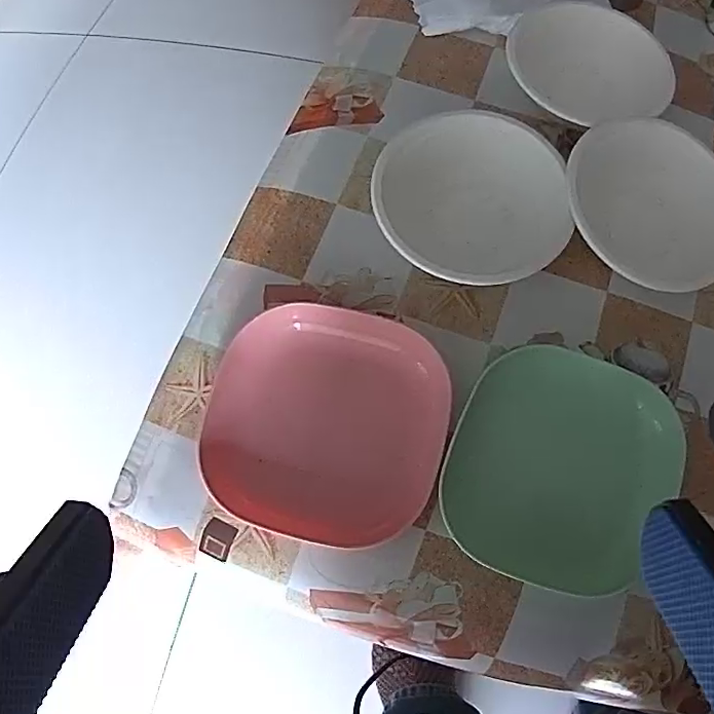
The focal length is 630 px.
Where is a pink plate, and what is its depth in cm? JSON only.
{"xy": [325, 430], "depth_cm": 38.2}
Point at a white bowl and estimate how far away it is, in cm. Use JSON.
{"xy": [467, 189], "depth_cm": 44.0}
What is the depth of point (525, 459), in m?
0.38
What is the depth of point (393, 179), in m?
0.41
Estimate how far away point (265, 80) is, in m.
1.17
